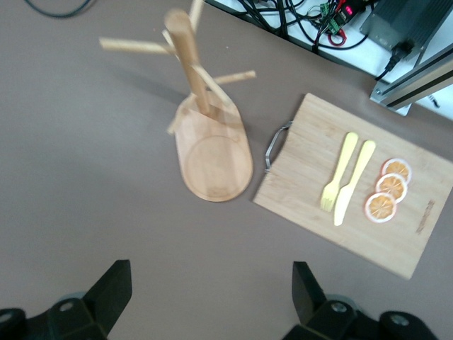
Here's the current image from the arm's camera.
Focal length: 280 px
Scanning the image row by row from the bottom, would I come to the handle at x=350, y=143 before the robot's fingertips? no
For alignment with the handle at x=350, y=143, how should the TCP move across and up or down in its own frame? right by 24.0cm / up by 8.7cm
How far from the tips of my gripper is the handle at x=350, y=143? 44.4cm
